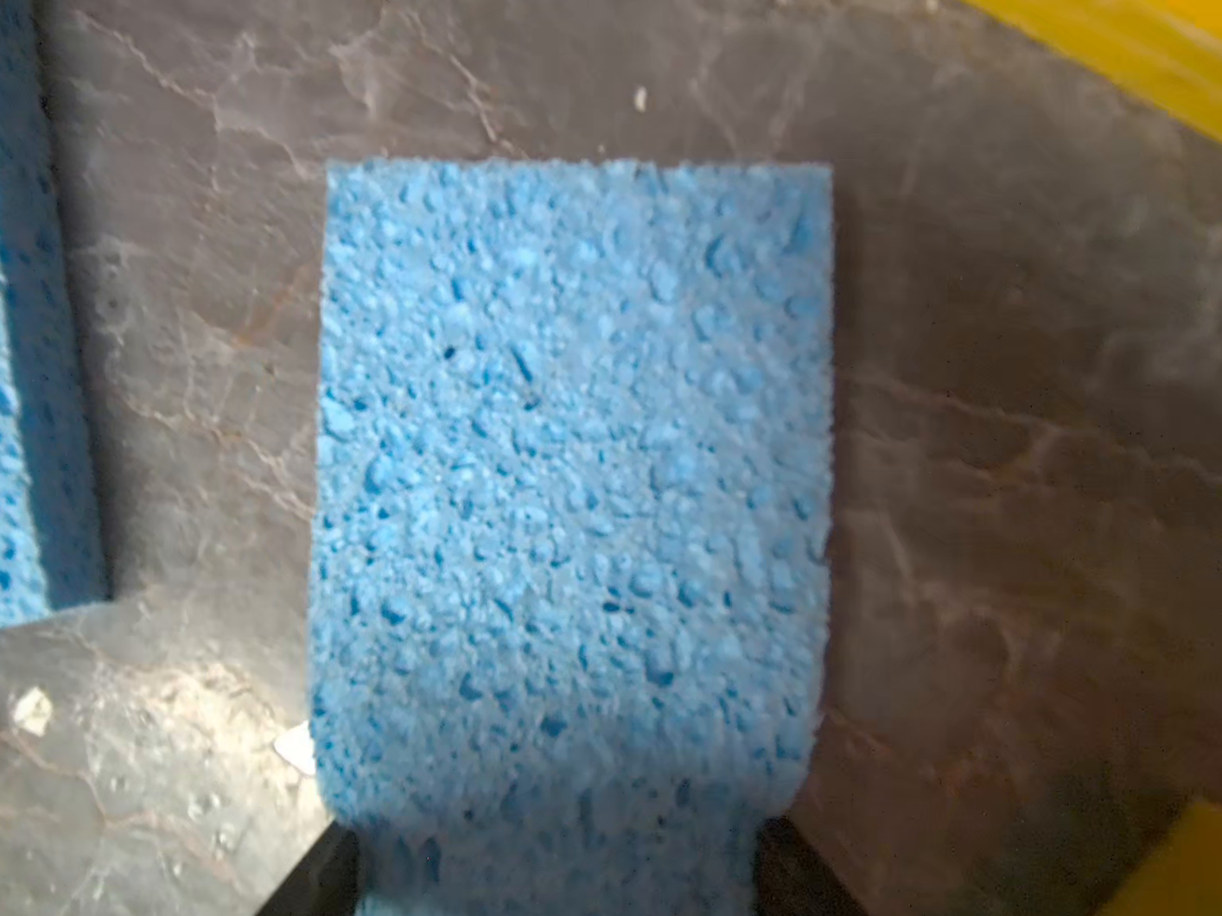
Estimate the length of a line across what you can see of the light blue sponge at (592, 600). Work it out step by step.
True size ≈ 7.5 cm
Opposite edges: (311, 598), (827, 602)
Size in the image = √((827 - 311)² + (602 - 598)²) = 516 px
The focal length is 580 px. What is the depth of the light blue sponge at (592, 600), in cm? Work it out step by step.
Depth = focal length × true size / size in the image = 580 × 7.5 / 516 = 8.4 cm
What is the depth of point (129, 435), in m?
0.10
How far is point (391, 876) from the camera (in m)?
0.08
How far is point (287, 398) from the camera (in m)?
0.10
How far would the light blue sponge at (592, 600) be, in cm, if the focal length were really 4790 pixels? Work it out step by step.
Depth = focal length × true size / size in the image = 4790 × 7.5 / 516 = 69.6 cm
